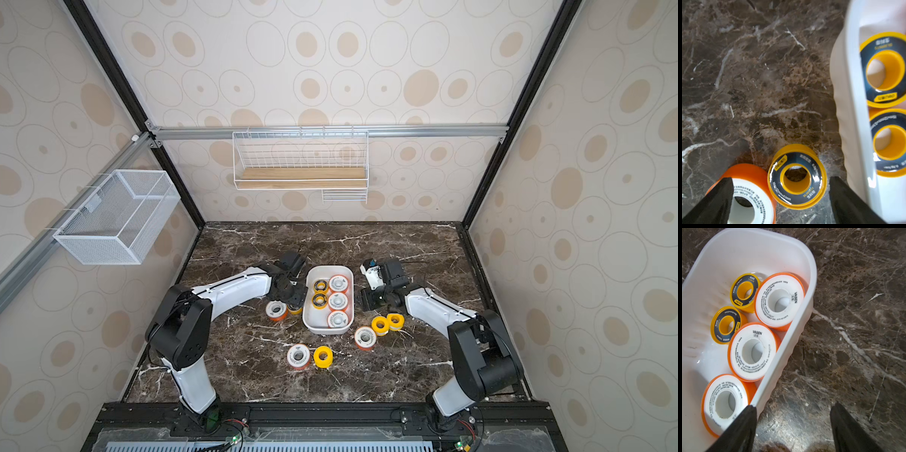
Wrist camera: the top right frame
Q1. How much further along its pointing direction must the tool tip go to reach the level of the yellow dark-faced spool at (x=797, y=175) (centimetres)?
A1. That'd be 3.0cm.

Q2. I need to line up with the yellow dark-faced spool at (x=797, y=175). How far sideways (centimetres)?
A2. Should be 1.8cm right.

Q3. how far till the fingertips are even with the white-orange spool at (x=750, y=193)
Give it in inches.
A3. Around 0.4in forward.

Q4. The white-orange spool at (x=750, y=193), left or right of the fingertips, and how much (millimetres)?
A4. Probably 28mm left.

